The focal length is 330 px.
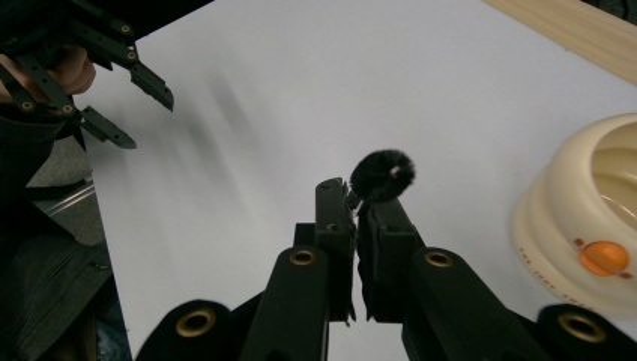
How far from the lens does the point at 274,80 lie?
39.2 cm

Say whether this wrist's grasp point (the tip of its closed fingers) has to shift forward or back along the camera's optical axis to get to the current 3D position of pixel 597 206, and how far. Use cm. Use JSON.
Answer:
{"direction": "forward", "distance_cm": 4.8}

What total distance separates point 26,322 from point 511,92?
560 millimetres

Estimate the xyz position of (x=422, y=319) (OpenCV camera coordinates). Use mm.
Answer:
(21, 28, 65)

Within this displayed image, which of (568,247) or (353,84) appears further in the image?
(353,84)

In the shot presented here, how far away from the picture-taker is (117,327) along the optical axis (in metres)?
0.386

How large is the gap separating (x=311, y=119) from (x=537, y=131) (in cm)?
21.2

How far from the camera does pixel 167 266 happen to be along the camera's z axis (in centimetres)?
30.3

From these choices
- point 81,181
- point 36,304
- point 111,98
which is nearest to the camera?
point 36,304

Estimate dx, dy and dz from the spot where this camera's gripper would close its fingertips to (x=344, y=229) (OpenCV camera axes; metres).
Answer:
(-0.002, 0.006, -0.030)

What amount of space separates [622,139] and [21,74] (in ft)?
1.335

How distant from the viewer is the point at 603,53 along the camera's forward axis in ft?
1.131

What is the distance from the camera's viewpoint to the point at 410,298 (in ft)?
0.233

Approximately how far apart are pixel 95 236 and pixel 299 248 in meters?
1.302

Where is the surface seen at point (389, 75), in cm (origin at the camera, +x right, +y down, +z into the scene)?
(7.8, -11.4, 35.6)

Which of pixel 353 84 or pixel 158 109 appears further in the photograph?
pixel 158 109

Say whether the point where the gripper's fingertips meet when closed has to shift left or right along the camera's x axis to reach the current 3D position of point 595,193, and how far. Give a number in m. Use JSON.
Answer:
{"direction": "right", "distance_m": 0.130}

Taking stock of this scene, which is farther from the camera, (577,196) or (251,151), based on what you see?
(251,151)

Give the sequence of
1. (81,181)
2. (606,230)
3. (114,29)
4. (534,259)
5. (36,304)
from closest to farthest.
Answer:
1. (606,230)
2. (534,259)
3. (114,29)
4. (36,304)
5. (81,181)

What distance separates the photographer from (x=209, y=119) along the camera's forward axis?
1.259 feet

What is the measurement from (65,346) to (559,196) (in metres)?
0.471

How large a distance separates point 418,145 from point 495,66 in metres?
0.122

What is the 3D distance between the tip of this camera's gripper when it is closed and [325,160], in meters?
0.211

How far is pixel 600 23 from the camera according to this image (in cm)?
36.6

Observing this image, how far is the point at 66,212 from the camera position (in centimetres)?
119.4

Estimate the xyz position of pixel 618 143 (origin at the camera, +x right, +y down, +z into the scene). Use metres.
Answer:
(0.184, -0.022, 0.199)

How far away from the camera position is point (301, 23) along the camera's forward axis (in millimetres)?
433
